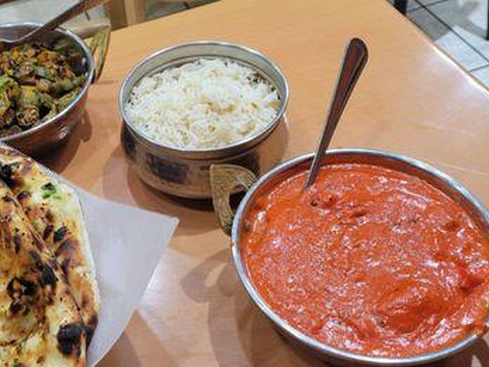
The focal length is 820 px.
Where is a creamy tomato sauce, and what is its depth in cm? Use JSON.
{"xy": [368, 260], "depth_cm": 46.7}
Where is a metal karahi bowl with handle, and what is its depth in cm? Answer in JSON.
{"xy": [439, 180], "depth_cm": 49.3}
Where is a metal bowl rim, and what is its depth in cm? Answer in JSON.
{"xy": [351, 355], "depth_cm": 42.5}
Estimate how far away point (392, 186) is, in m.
0.503
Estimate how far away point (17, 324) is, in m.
0.464
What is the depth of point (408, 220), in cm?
48.3
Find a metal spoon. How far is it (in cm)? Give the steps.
Position in the image: (339, 100)
Edges: (307, 187), (361, 40)
Size in pixels = √((361 − 307)² + (187 − 40)²) = 157 px
Real size ≈ 9.3 cm
Distance = focal length × real size / size in pixels = 820 × 9.3 / 157 = 48.6 cm
